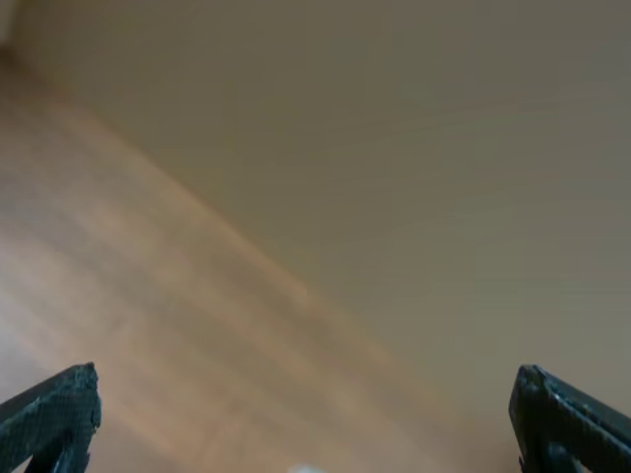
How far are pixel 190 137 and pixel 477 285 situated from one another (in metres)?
0.52

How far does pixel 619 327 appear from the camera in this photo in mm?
657

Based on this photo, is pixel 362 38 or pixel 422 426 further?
pixel 422 426

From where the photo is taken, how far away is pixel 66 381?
0.273 feet

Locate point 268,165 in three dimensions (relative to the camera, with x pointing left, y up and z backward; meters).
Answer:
(0.076, 0.113, -0.683)

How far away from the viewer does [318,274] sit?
759mm

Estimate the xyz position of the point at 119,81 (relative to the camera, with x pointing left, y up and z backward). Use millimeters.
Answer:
(316, 250, -680)

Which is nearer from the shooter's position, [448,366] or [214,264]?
[214,264]

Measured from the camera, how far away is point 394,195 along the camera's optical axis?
65.2cm

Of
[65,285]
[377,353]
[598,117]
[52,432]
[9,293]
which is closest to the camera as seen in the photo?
[52,432]

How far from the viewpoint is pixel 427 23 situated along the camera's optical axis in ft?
1.75

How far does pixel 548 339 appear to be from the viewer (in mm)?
700

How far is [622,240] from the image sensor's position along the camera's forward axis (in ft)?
1.96

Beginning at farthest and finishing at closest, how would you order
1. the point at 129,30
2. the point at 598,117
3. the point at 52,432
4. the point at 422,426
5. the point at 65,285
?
the point at 422,426
the point at 129,30
the point at 598,117
the point at 65,285
the point at 52,432

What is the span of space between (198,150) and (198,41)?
168 mm

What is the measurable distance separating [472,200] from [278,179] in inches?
11.72

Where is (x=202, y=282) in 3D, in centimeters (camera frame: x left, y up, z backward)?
(16.8, -6.8, -63.1)

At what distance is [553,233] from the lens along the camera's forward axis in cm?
61.6

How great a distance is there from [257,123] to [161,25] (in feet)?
0.65

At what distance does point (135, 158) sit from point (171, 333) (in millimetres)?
332

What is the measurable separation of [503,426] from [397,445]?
11.16 inches

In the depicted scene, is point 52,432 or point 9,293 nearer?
point 52,432

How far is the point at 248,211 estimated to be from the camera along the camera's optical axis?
73.5 centimetres
